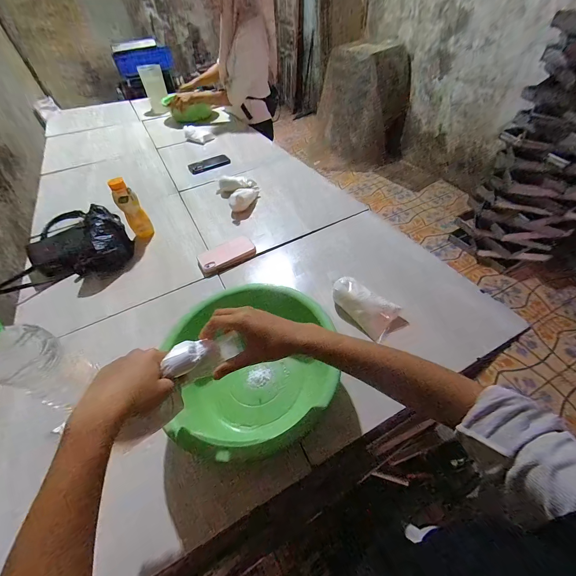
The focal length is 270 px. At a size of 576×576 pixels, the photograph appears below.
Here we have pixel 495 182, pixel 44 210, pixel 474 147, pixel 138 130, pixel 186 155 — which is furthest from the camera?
pixel 474 147

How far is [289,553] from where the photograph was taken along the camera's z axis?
37.7 cm

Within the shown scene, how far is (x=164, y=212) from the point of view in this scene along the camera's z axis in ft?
3.114

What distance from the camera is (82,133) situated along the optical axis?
154.2 cm

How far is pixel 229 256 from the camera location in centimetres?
73.7

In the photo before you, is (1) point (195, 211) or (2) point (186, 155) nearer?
(1) point (195, 211)

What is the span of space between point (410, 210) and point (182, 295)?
2192 millimetres

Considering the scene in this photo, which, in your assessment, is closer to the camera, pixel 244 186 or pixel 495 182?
pixel 244 186

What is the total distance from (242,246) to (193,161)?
26.23 inches

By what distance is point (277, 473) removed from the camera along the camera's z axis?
42.5 centimetres

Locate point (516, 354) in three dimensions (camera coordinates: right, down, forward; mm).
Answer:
(1231, 356, 1458)

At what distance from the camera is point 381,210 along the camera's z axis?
2.441m

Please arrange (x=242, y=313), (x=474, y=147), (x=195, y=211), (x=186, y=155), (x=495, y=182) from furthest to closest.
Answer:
(x=474, y=147), (x=495, y=182), (x=186, y=155), (x=195, y=211), (x=242, y=313)

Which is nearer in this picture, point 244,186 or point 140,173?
point 244,186

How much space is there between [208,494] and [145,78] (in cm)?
213.1

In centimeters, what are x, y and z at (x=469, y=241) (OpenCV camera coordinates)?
(130.6, -33.6, 195.4)

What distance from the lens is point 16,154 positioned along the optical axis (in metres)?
1.868

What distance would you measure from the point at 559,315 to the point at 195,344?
206.9cm

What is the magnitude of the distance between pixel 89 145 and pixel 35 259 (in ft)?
3.395

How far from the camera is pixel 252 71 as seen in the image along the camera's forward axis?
1.385 meters

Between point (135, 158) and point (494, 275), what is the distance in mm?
2191

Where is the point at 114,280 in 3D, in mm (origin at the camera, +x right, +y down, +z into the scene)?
(-484, -22, 757)

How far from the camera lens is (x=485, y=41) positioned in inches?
76.57
